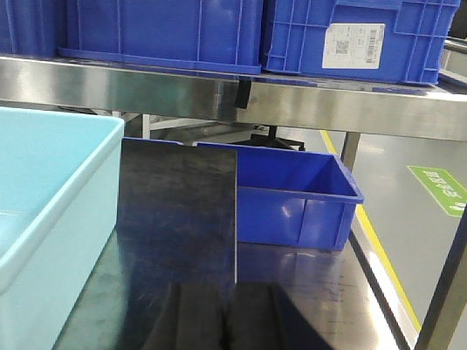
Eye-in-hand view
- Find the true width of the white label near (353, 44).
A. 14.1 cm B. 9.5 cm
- B
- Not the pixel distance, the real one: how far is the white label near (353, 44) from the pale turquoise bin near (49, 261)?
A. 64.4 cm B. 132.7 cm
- A
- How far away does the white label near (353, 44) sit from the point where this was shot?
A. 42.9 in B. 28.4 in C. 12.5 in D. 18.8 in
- B
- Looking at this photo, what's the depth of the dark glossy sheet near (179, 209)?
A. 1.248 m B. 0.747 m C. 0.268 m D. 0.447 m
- D
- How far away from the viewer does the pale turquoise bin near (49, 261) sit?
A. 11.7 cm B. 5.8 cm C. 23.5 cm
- C
